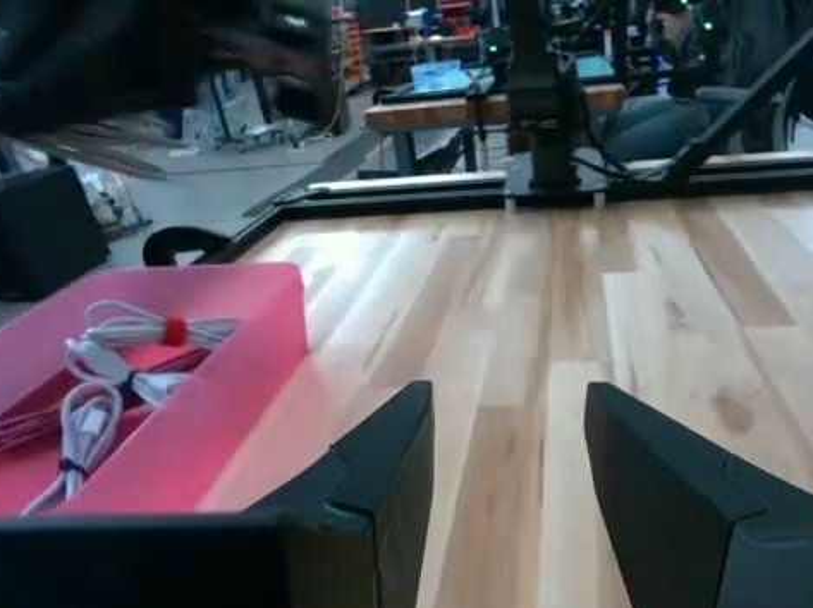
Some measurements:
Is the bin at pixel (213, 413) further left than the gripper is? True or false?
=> true
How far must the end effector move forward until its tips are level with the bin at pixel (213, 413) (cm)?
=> 17.7 cm
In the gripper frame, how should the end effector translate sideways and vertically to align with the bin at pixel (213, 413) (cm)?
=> 15.7 cm to the left, then 10.3 cm down
